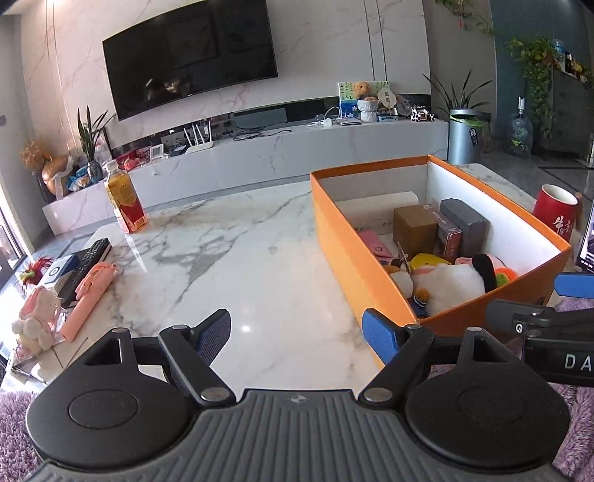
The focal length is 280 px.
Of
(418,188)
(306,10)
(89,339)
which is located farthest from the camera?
(306,10)

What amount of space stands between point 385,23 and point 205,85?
4.822 feet

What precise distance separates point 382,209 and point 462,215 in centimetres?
12.2

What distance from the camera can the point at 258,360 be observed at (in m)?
0.284

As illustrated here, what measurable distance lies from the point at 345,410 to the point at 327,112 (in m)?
2.251

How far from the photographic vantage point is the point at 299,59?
171.0cm

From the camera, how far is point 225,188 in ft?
6.484

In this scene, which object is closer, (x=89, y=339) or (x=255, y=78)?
(x=89, y=339)

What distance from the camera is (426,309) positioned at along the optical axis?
0.799ft

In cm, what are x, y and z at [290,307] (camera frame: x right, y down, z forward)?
(-0.9, 7.9, 34.4)

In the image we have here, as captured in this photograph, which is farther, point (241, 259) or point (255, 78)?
point (255, 78)

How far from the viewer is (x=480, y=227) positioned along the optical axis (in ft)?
0.973

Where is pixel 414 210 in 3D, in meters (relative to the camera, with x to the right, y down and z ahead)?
(0.161, -0.048, 0.355)

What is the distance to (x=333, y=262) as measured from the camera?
36.5 centimetres

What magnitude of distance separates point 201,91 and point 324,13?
110.1cm

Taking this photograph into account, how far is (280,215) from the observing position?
0.549 metres

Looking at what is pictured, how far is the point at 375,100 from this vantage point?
69.23 inches

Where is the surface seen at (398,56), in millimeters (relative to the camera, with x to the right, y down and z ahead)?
(797, -1493, 1692)

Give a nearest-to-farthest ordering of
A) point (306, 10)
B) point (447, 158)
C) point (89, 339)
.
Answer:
1. point (89, 339)
2. point (306, 10)
3. point (447, 158)

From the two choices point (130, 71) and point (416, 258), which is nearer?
point (416, 258)

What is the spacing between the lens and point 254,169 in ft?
6.256

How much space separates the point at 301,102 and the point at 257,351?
2.064 metres

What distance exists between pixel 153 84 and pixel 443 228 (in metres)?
2.170
